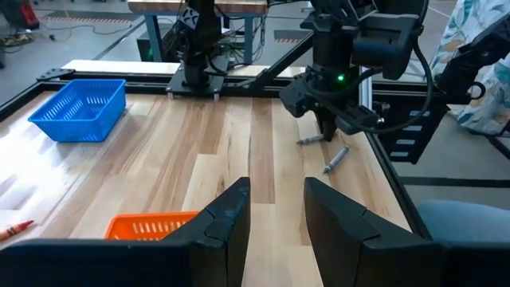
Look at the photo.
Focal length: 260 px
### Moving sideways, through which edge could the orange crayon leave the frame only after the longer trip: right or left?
right

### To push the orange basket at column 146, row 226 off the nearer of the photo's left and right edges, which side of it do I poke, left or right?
right

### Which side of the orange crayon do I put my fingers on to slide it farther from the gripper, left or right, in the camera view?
right

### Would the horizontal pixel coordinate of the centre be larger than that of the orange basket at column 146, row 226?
yes

